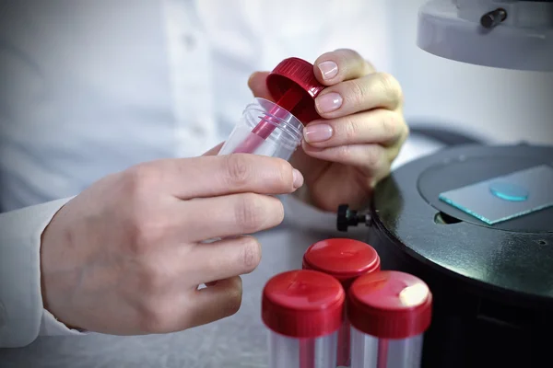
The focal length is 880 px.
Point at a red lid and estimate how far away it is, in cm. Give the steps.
Pixel: (302, 304)
Edge pixels: (262, 304), (343, 304)
Size in the image = 343 − 262 = 81 px
Real size ≈ 3.4 cm
Distance = focal length × real size ÷ size in the image = 880 × 3.4 ÷ 81 = 36.9 cm
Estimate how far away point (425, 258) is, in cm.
42.1
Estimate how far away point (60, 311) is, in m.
0.440
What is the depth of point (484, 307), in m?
0.402
